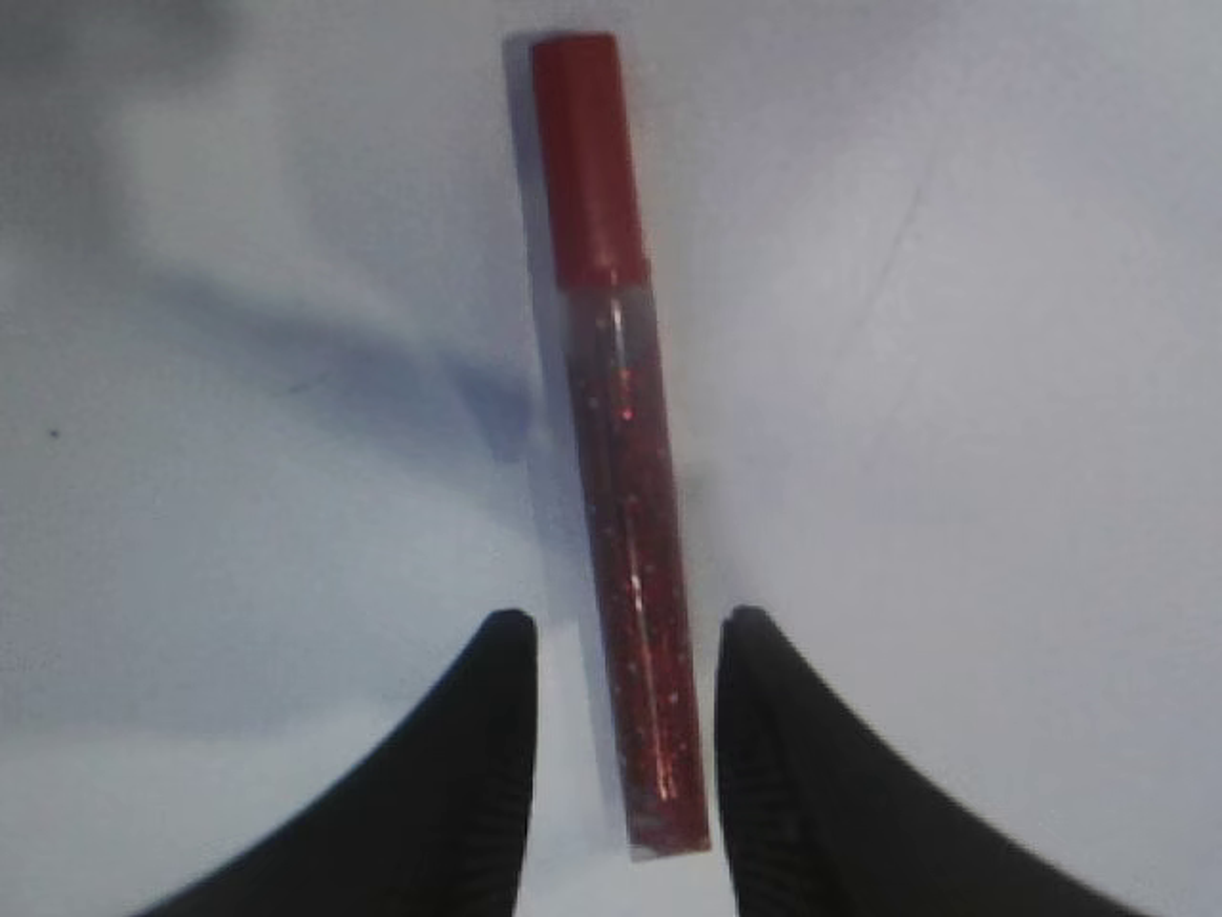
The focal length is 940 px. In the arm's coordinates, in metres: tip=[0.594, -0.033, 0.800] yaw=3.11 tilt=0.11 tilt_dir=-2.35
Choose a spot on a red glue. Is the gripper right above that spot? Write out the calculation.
Red glue: pixel (617, 440)
Where the gripper would land: (615, 591)
Gap right in the image ~ 0.000 m
Gap up in the image ~ 0.024 m
Image right, in the arm's axes = (cos(yaw), sin(yaw)) = (cos(3.11), sin(3.11)) = (-1.000, 0.032)
Image up, in the arm's axes = (-sin(yaw), cos(yaw)) = (-0.032, -1.000)
Move = gap right * image right + gap up * image up = 0.000 * (-1.000, 0.032) + 0.024 * (-0.032, -1.000) = (-0.001, -0.024) m
Goal = tip + move = (0.594, -0.033) + (-0.001, -0.024) = (0.593, -0.057) m
Distance to move = sqrt((-0.001)**2 + (-0.024)**2) = 0.024 m
Lined up (within 0.02 m)? 0.024 >= 0.02, so no
